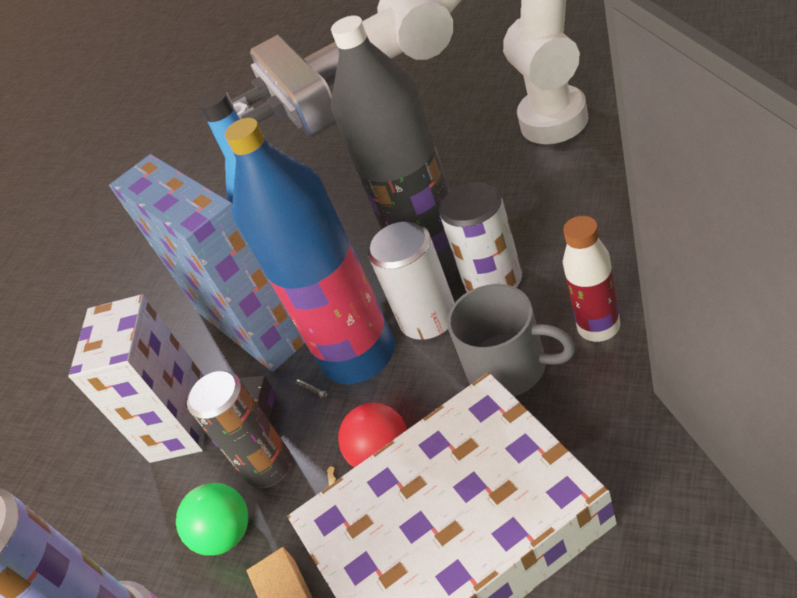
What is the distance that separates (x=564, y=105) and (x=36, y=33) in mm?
1307

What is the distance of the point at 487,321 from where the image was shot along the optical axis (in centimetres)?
87.4

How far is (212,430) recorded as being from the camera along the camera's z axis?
77.6 cm

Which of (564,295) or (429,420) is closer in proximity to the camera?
(429,420)

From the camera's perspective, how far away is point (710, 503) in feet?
2.324

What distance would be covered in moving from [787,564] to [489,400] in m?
0.273

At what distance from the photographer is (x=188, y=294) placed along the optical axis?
102.0 cm

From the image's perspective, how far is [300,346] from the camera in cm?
96.8

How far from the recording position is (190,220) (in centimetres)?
82.4

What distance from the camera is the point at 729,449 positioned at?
1.846 ft

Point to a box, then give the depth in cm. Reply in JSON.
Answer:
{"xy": [138, 378], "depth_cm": 81.5}

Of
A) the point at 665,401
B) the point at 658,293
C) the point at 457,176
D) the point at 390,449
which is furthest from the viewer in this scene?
the point at 457,176

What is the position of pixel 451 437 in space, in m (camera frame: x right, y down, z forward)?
(0.047, 0.124, 0.756)

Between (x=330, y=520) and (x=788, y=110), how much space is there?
0.532 meters

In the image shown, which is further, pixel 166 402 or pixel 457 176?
pixel 457 176

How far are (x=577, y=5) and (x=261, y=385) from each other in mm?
783

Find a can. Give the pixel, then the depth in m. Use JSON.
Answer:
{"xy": [240, 428], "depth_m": 0.780}

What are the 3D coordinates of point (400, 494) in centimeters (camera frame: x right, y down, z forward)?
(0.2, 16.9, 73.3)

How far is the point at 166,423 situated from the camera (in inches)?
34.19
